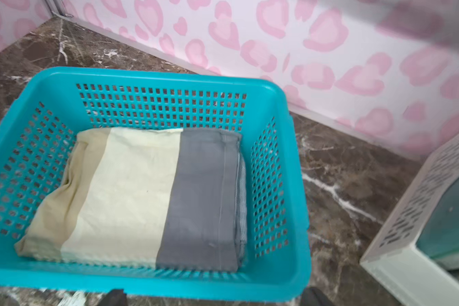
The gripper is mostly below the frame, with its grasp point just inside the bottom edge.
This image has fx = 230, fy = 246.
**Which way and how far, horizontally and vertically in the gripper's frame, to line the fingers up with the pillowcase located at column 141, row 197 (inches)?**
Left by 4.0 in / down by 3.5 in.

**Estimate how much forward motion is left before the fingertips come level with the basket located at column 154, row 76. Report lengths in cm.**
28.6 cm.

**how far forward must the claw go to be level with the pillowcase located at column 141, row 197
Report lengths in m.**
0.217 m.

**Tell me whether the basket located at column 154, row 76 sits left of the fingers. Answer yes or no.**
Yes.

